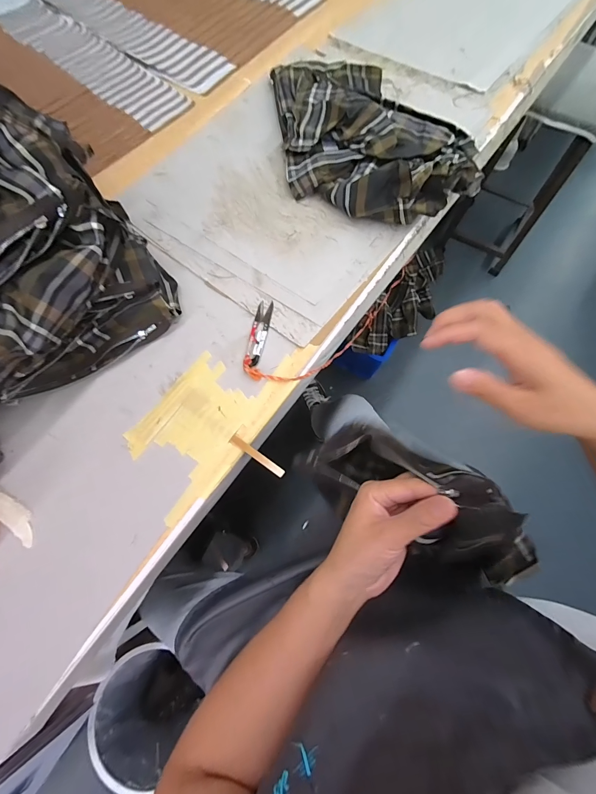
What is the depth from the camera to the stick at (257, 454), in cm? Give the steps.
Edges: (231, 437), (283, 476)
Actual size across the view: about 8.1 cm
Size in the image = sqrt((283 - 231)^2 + (476 - 437)^2) = 65 px
Focal length: about 330 px
Distance from the camera = focal length * actual size / size in the image = 330 * 8.1 / 65 = 41.1 cm
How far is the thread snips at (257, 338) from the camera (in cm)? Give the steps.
Edges: (270, 301), (253, 367)
Actual size across the view: about 9.6 cm
Size in the image = sqrt((270 - 253)^2 + (367 - 301)^2) = 68 px
Distance from the camera = focal length * actual size / size in the image = 330 * 9.6 / 68 = 46.6 cm
